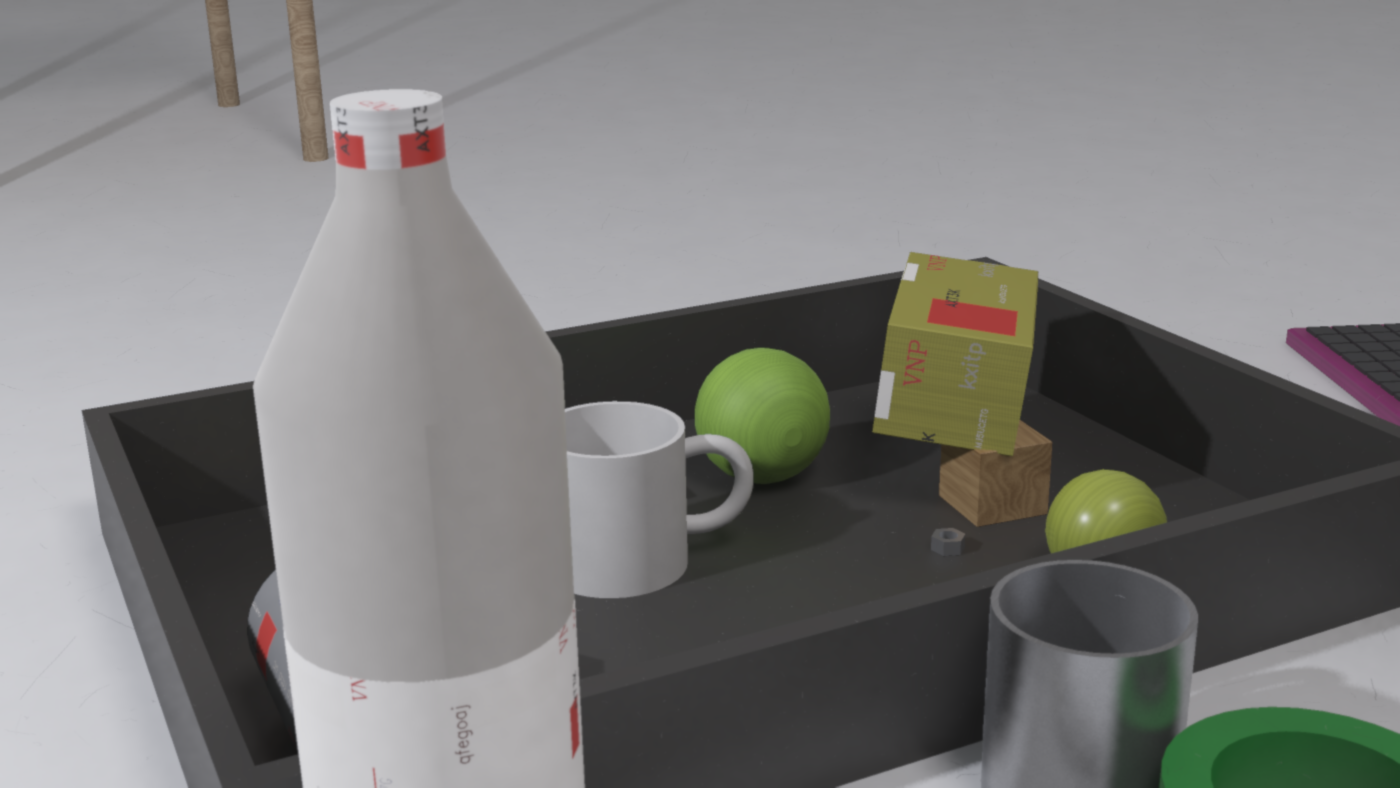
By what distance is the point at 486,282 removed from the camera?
1.450 feet

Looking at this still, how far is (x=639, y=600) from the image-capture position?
0.810 meters

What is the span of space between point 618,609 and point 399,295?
400 millimetres

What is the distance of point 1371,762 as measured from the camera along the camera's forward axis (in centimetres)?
60.0

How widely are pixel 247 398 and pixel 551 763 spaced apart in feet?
1.569

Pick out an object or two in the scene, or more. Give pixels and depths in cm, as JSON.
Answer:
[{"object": "nut", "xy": [948, 542], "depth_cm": 84.7}]

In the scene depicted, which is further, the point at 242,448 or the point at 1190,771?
the point at 242,448

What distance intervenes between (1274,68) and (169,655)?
195.4 centimetres

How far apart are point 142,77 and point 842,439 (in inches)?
65.17

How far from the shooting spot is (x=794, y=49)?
8.014ft

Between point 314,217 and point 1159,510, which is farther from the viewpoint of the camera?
point 314,217

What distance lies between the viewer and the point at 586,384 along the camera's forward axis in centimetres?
99.4

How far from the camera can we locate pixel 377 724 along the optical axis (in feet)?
1.499

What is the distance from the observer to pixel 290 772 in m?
0.550

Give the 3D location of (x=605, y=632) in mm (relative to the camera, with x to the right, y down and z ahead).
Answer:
(-46, 116, 781)

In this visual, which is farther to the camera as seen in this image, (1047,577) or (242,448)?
(242,448)

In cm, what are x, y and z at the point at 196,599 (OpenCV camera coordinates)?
(-25.8, 10.5, 82.0)

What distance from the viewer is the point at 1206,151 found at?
1.747 metres
